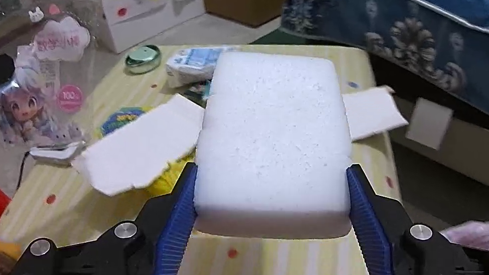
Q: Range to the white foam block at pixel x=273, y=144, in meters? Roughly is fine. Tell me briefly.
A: The range from the camera to the white foam block at pixel x=273, y=144 is 0.13 m.
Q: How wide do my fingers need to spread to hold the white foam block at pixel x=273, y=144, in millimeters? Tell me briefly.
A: To fit around the white foam block at pixel x=273, y=144, the fingers should spread 64 mm.
